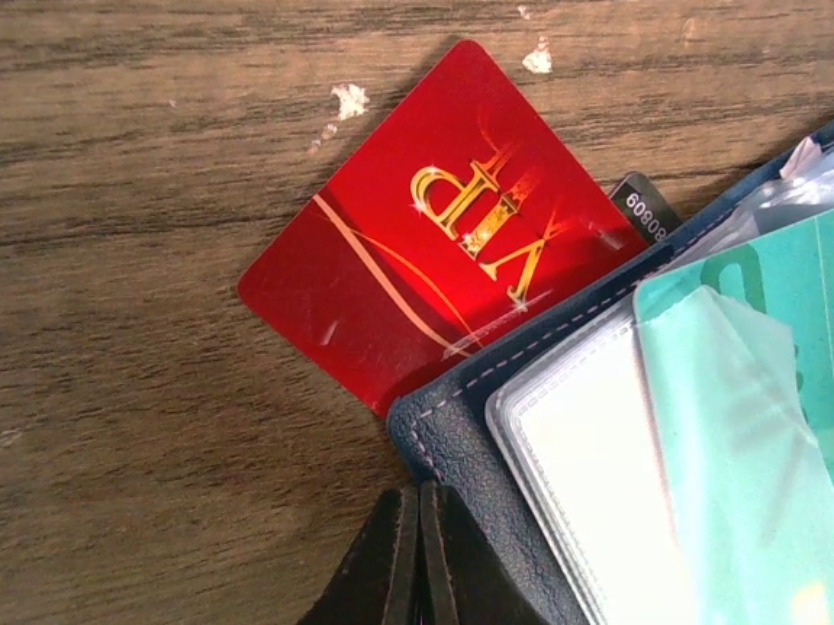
Q: Suppose the picture is mirrored top-to-bottom. Is the red VIP card at pixel x=463, y=222 then to the left or right of the teal plastic card at pixel x=756, y=345?
A: Left
Q: In image coordinates where y increases downward, which object has the bigger y value: the red VIP card at pixel x=463, y=222 or the teal plastic card at pixel x=756, y=345?
A: The teal plastic card
Q: If the frame were rotated by one half-turn, where would the teal plastic card at pixel x=756, y=345 sit relative to the red VIP card at pixel x=463, y=222, right or left?
A: Left
